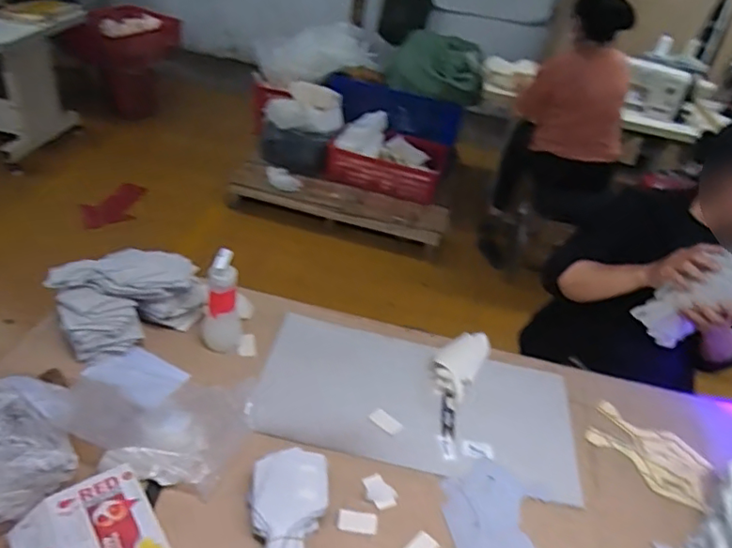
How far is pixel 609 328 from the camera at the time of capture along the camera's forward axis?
1253mm

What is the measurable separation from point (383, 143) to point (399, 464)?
193.2cm

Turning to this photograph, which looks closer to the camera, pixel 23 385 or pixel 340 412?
pixel 23 385

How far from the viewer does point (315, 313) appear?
3.707 feet

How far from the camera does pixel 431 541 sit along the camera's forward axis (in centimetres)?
80.8

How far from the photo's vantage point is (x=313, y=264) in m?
2.360

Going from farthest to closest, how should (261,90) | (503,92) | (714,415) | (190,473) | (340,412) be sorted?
(261,90) → (503,92) → (714,415) → (340,412) → (190,473)

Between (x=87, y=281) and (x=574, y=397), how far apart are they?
0.896m

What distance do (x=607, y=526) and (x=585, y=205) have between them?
1548 mm

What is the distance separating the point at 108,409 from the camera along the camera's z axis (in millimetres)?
843

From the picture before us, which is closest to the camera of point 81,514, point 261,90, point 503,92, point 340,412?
point 81,514

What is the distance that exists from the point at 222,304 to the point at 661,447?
0.814 metres

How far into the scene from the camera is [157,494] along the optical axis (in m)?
0.801

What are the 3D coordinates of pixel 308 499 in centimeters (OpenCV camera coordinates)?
(-7.9, 31.3, 78.8)

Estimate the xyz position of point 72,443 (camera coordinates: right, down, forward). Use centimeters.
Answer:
(-41.7, 24.1, 80.8)

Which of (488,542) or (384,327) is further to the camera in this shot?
(384,327)

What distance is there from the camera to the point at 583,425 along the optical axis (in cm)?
101.1

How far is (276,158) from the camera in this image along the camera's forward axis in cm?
262.1

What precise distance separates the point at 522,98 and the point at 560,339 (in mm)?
1164

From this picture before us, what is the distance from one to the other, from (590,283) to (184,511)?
85.2cm

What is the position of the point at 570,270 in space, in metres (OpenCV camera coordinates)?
(0.420, -0.007, 1.165)

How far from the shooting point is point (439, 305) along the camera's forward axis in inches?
88.27

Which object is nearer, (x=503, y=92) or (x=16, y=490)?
(x=16, y=490)
